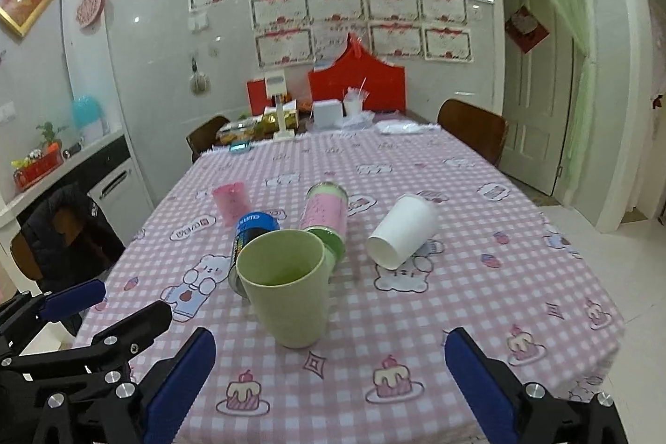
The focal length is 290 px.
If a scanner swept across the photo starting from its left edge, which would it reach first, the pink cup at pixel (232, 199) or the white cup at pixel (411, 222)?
the pink cup

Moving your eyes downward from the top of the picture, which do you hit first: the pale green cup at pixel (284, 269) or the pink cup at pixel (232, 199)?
the pink cup

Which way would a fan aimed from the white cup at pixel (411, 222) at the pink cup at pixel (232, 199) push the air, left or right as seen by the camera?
left

